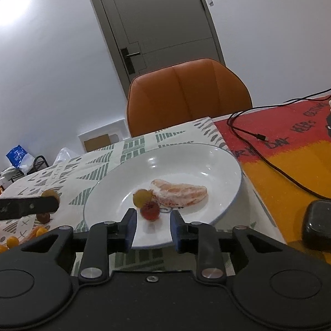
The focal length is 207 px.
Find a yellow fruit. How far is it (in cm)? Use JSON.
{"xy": [142, 197], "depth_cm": 26.1}
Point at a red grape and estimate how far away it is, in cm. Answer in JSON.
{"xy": [150, 210], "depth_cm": 23.7}
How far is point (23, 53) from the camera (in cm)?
143.3
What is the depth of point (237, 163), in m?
0.237
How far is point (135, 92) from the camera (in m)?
0.733
